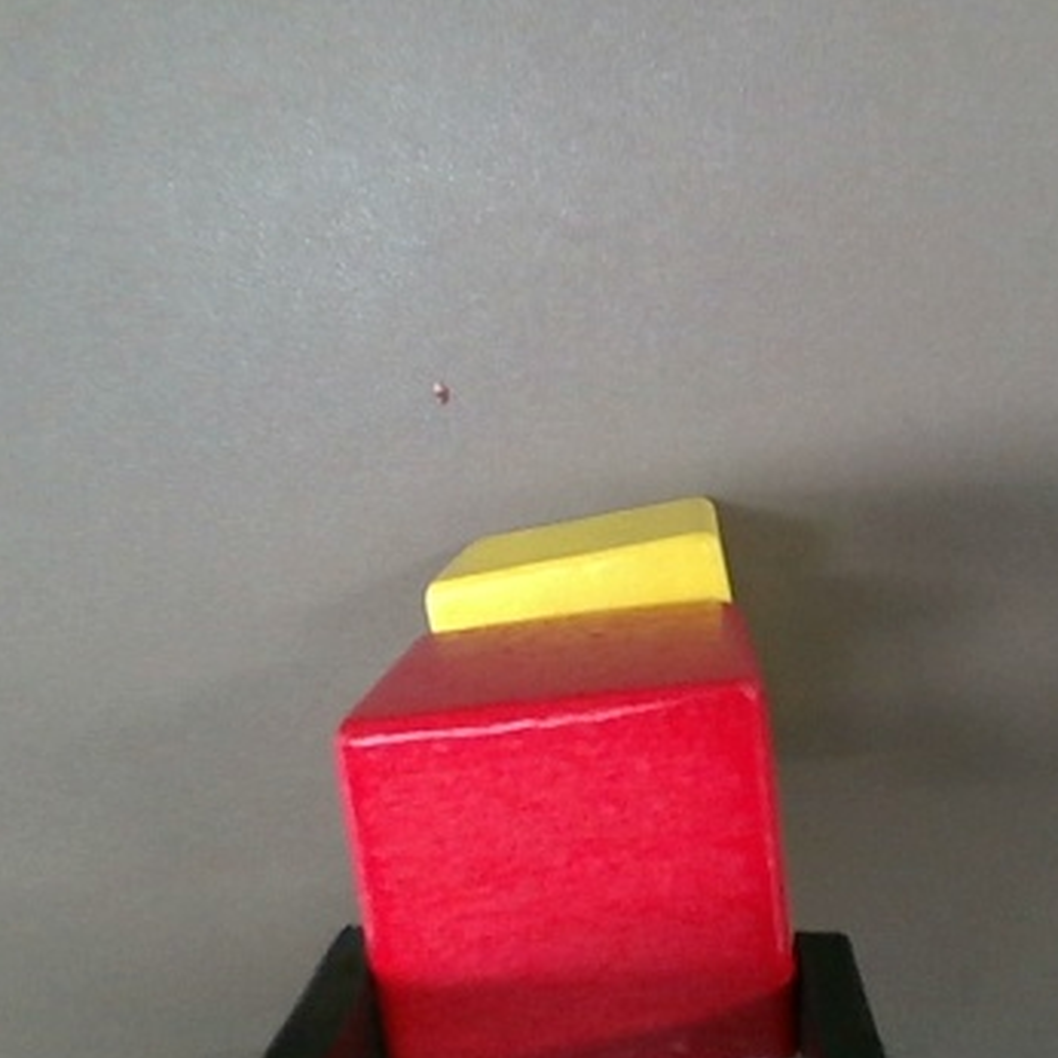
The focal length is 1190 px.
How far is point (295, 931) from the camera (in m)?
0.25
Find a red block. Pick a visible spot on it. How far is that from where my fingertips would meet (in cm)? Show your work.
Where the fingertips would meet: at (592, 993), depth ≈ 16.4 cm
Red block: at (558, 778), depth ≈ 13.7 cm
Ahead = object depth - fingertip depth = 13.7 - 16.4 = -2.7 cm
Right of the fingertips ≈ -0.2 cm
Down from the fingertips ≈ -3.5 cm
Straight-line distance = √(ahead² + right² + down²) = √((-2.7)² + (-0.2)² + (-3.5)²) = 4.4 cm
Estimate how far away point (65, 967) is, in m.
0.25
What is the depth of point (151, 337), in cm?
22.7
